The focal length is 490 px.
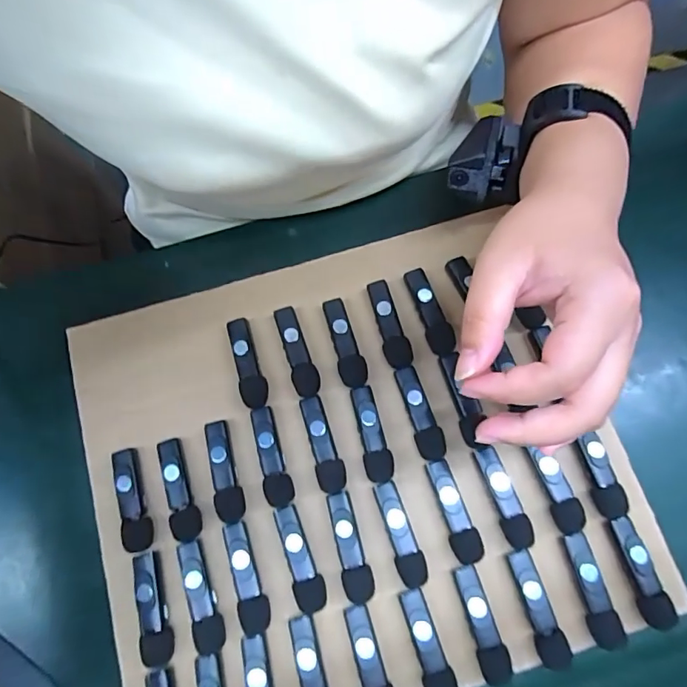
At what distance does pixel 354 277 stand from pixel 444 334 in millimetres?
79

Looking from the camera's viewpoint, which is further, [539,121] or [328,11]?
[539,121]

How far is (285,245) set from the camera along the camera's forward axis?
381mm

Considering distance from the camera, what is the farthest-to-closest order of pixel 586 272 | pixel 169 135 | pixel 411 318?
pixel 411 318 > pixel 169 135 > pixel 586 272

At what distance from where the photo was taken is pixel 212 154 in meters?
0.268

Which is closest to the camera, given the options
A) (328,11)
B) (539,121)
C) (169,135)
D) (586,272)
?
(586,272)

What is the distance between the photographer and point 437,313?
0.346 meters

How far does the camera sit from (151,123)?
9.44 inches

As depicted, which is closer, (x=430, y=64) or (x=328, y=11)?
(x=328, y=11)

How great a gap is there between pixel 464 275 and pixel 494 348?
148 millimetres

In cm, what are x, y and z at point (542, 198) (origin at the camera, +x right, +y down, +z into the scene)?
(9.6, -7.0, 23.5)

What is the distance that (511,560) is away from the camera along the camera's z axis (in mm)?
310

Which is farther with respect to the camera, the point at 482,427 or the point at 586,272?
the point at 482,427

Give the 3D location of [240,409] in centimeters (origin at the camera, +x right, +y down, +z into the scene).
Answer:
(-7.3, 4.6, 34.6)

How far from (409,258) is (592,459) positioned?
0.610 ft

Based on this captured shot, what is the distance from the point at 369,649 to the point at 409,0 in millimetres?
347

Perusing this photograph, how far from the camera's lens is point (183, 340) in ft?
1.180

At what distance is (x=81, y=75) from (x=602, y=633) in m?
0.405

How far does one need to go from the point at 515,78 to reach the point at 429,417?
0.245 meters

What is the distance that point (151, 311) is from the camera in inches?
14.18

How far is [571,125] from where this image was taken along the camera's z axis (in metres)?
0.274

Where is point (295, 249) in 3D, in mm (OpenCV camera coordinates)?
(-37, -73, 380)

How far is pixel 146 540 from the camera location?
314 millimetres
